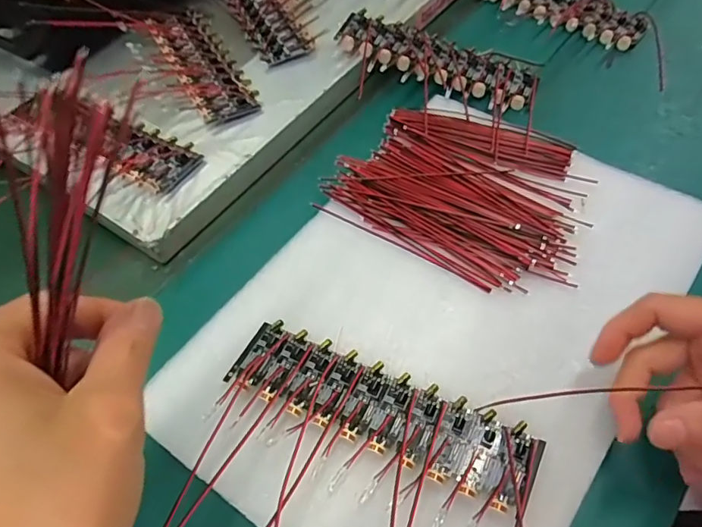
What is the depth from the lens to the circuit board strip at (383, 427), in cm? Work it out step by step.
Opposite edges: (237, 356), (535, 480)
Physical size across the line of sight ≈ 16.7 cm
Size in pixels = √((535 - 237)² + (480 - 356)²) = 323 px
Focal length ≈ 500 px
Distance = focal length · physical size / size in pixels = 500 · 16.7 / 323 = 25.9 cm
